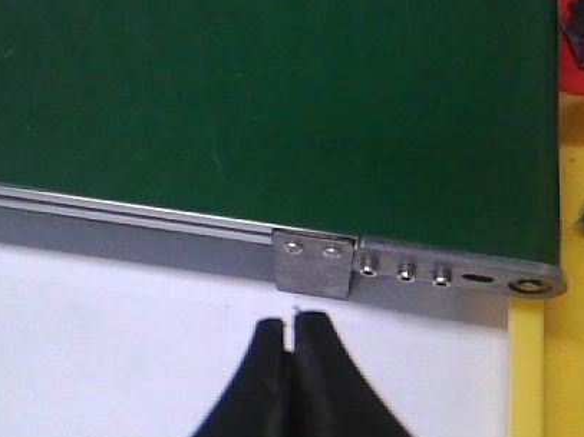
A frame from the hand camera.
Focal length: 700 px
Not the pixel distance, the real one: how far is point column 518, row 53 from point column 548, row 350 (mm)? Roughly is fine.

About 134 millimetres

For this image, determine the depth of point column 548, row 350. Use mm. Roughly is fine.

About 325 millimetres

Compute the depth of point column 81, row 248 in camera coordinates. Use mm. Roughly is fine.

About 347 millimetres

